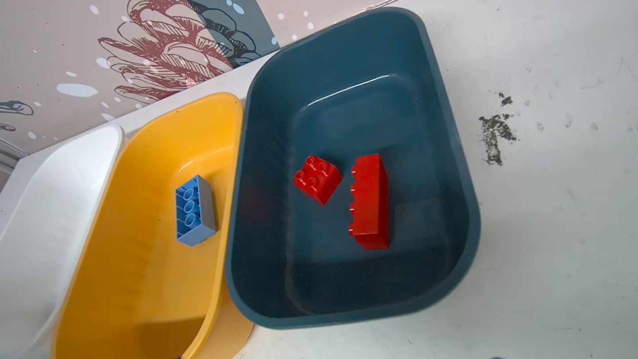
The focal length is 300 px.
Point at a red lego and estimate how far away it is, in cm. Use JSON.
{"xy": [318, 178], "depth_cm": 26.5}
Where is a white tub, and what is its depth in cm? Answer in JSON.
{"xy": [6, 320], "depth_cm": 33.0}
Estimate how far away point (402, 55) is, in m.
0.280
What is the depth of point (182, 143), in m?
0.350
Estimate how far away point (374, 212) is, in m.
0.215
